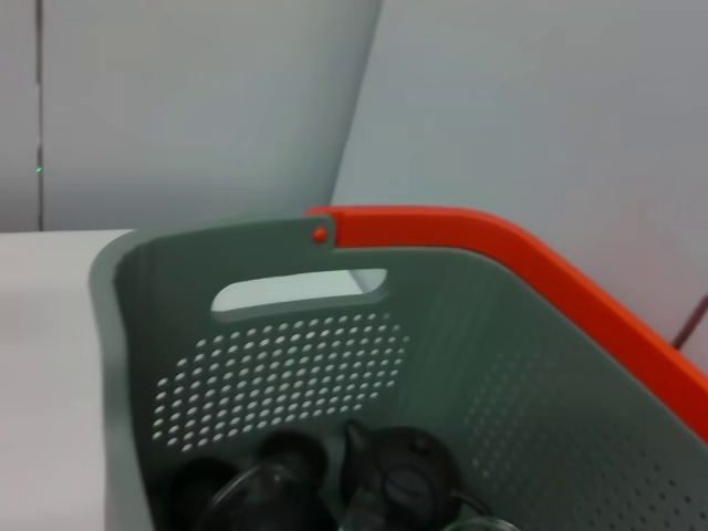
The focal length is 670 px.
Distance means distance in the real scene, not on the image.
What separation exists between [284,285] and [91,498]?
0.27 meters

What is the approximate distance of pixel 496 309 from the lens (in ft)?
1.39

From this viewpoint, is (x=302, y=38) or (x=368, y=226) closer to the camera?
(x=368, y=226)

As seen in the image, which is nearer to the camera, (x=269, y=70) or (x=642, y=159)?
(x=642, y=159)

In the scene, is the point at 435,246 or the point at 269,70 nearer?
the point at 435,246

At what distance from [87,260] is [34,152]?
0.11 meters

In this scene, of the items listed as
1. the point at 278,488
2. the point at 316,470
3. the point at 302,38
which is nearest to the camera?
the point at 278,488

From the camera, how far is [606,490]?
0.37m

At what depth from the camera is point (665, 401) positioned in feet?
1.13

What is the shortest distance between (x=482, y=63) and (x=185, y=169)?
1.038ft

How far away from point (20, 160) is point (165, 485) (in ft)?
1.13

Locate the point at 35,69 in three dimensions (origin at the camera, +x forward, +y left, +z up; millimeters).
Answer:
(548, 263, 163)

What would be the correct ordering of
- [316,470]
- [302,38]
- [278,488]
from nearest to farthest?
1. [278,488]
2. [316,470]
3. [302,38]

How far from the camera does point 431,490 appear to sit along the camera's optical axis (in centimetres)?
41.0

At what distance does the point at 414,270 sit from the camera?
418 mm

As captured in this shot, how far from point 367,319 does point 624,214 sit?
0.17 metres

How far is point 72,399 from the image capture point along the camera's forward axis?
1.521 ft

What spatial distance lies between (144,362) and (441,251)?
18.7 cm

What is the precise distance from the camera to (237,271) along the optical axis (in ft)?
1.16

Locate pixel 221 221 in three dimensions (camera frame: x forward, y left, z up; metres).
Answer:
(0.343, 0.071, 0.025)

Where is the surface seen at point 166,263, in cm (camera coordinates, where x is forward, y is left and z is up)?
(32.2, 9.3, 0.3)

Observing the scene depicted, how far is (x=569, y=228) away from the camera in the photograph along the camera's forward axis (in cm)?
43.3

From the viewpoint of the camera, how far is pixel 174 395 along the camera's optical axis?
378mm
